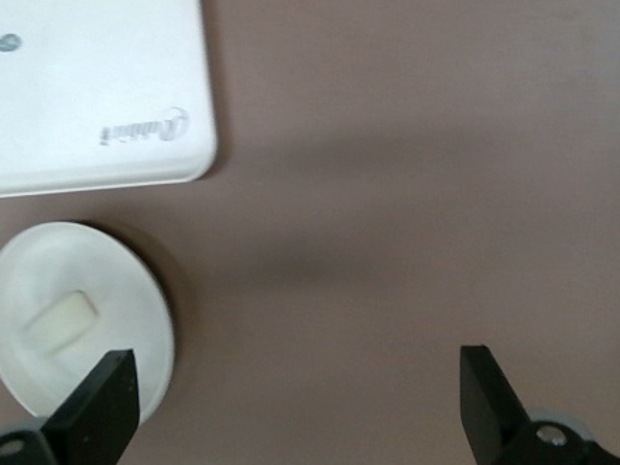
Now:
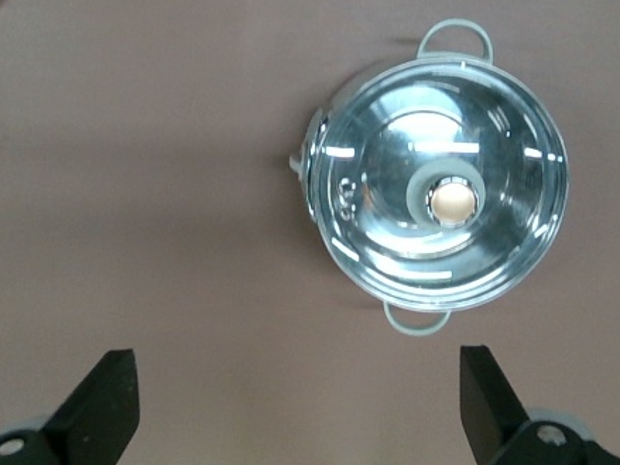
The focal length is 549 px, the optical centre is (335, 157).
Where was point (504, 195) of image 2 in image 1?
out of view
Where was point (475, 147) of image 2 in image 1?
out of view
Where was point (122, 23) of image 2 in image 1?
[388, 165]
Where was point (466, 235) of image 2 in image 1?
out of view
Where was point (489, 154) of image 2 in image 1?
out of view
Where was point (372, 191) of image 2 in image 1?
out of view
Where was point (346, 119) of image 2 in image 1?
out of view
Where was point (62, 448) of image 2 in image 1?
on the gripper
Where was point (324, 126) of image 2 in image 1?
out of view
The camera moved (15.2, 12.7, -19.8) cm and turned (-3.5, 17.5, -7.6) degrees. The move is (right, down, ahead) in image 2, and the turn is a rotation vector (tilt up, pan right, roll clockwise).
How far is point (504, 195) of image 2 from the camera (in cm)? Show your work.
Match in image 1: out of view, so can't triangulate
Depth ≈ 58.7 cm
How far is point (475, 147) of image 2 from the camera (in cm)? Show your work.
Match in image 1: out of view, so can't triangulate
Depth ≈ 60.9 cm
